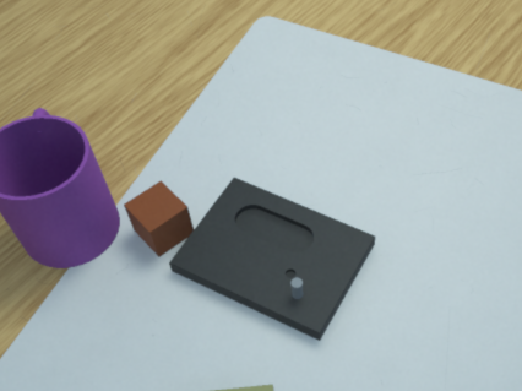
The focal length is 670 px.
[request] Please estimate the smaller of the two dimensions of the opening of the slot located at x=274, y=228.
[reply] about 3.0 centimetres
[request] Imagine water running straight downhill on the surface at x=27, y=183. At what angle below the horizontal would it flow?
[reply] about 90°
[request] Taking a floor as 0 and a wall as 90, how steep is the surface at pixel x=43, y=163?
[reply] about 90°
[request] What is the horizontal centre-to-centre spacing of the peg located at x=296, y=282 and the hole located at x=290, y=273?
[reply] about 2.0 centimetres
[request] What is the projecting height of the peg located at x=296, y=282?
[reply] about 1.8 centimetres
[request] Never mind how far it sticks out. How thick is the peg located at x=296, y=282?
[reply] about 0.9 centimetres
